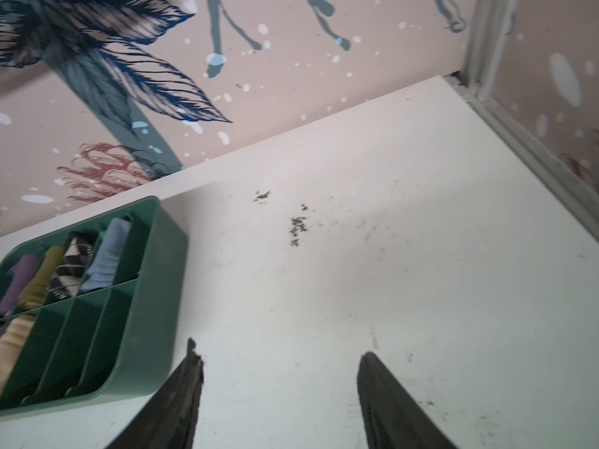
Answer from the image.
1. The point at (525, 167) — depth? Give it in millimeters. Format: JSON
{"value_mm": 320}
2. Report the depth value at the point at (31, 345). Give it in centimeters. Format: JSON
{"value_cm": 29.5}
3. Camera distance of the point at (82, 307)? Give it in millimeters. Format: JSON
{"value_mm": 310}
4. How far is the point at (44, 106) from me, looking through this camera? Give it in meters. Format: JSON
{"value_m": 0.412}
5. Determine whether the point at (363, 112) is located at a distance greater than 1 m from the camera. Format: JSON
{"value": false}
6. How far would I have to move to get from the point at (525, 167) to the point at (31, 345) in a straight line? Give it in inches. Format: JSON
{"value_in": 25.3}
